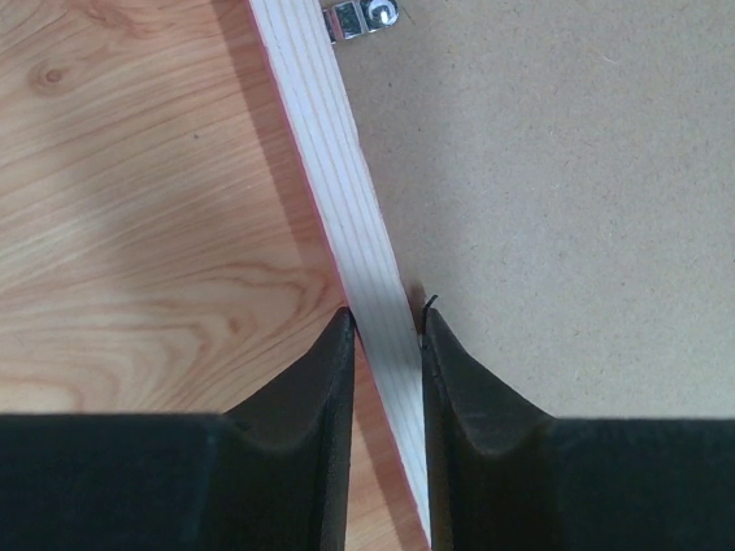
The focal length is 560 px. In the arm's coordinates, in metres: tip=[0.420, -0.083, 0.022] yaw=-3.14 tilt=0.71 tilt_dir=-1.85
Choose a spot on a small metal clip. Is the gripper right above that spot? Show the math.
Small metal clip: at (366, 14)
Spot straight below the gripper: (391, 317)
Gap right in the picture ~ -0.008 m
Gap up in the picture ~ 0.074 m
Picture right, in the arm's axes = (cos(yaw), sin(yaw)) = (cos(-3.14), sin(-3.14)) = (-1.000, -0.002)
Picture up, in the arm's axes = (-sin(yaw), cos(yaw)) = (0.002, -1.000)
Move = gap right * picture right + gap up * picture up = -0.008 * (-1.000, -0.002) + 0.074 * (0.002, -1.000) = (0.008, -0.074) m
Goal = tip + move = (0.420, -0.083) + (0.008, -0.074) = (0.428, -0.157) m
Length of the move = sqrt(0.008**2 + (-0.074)**2) = 0.074 m
Lined up (within 0.02 m)? 0.074 >= 0.02, so no
